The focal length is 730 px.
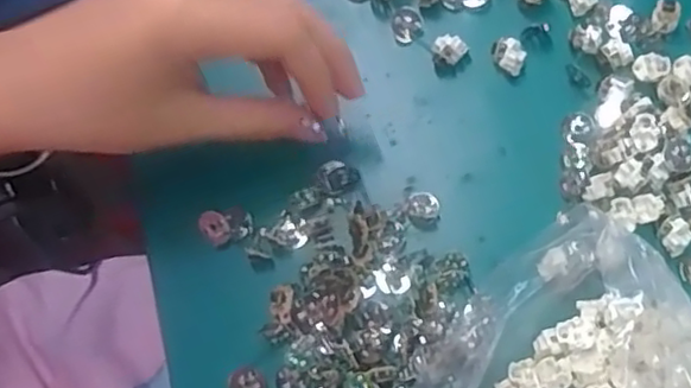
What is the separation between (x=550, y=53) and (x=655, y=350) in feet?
0.507

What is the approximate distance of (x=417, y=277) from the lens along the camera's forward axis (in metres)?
0.320

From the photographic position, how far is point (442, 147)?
1.128ft

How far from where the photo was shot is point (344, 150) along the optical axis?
350mm

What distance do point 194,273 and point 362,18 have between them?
0.150 m

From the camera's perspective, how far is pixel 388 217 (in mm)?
332

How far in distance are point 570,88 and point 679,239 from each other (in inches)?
3.58

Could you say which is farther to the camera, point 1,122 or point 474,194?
point 474,194

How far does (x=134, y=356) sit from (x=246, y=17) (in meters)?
0.255

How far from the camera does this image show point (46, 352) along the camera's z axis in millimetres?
455

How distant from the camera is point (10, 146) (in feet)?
0.997

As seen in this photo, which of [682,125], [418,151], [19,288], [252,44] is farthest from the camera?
[19,288]

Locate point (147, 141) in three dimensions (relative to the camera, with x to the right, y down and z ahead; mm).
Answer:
(-74, -20, 300)

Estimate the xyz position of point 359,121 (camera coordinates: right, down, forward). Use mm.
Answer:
(8, -34, 352)

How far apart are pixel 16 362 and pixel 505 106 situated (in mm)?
314

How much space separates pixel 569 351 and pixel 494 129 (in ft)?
0.368

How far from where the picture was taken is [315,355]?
310 mm

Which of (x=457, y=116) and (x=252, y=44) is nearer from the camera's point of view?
(x=252, y=44)

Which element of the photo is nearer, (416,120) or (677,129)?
(677,129)

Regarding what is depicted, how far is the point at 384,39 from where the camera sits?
0.373 metres

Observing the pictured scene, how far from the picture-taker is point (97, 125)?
29.1 cm

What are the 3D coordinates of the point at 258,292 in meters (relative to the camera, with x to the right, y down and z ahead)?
(-0.037, 0.044, 0.339)

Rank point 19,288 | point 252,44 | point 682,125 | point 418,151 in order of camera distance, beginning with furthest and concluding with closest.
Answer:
point 19,288 → point 418,151 → point 682,125 → point 252,44
